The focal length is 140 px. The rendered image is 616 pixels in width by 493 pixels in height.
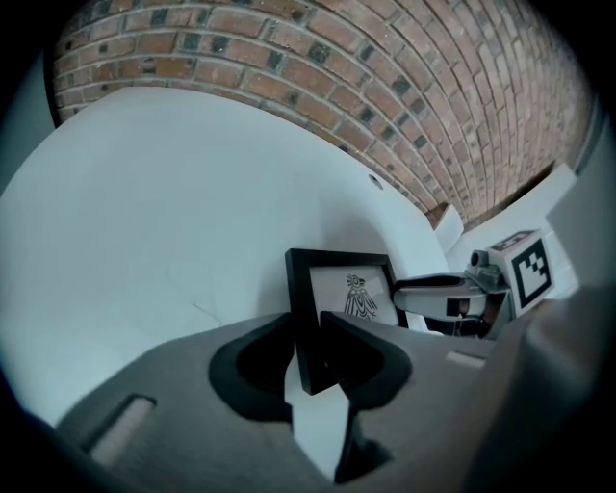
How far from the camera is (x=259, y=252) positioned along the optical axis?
0.12m

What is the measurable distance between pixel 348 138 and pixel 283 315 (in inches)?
17.26

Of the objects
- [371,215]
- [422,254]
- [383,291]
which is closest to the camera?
[383,291]

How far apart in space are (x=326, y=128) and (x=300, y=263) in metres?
0.37

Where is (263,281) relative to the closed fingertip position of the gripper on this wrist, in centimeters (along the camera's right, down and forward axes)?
(-4.3, -2.4, 0.1)

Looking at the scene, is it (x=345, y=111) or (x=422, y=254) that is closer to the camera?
(x=345, y=111)

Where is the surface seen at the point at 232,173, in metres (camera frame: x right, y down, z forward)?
(-0.082, -0.077, 0.140)

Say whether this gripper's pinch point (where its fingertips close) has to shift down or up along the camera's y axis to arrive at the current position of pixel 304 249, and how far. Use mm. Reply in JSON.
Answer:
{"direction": "up", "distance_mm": 49}

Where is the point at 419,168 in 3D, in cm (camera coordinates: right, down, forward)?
(40.3, -27.2, 41.4)

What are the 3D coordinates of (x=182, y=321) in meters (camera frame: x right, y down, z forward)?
(-0.080, 0.050, 0.070)

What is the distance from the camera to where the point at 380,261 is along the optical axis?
18.0cm

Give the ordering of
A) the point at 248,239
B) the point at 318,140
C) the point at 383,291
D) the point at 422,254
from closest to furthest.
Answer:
1. the point at 248,239
2. the point at 383,291
3. the point at 318,140
4. the point at 422,254

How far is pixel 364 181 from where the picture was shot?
0.32 m

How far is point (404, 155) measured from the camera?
1.229 feet

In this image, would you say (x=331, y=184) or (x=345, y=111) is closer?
(x=331, y=184)

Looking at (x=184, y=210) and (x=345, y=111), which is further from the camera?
(x=345, y=111)

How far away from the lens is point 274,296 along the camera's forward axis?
11.0 centimetres

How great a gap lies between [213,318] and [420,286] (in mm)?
206

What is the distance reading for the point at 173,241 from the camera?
0.09m

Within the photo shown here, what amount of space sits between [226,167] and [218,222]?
7.6 cm

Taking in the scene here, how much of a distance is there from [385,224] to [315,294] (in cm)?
23.0

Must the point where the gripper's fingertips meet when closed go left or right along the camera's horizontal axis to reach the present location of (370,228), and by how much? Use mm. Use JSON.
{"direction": "right", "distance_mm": 97}

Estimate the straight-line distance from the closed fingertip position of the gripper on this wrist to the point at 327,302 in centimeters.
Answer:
2.1

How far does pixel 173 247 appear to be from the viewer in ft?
0.28

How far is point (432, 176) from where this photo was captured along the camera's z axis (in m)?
0.44

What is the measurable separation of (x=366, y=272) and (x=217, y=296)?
5.96 inches

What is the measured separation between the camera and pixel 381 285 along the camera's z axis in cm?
16.8
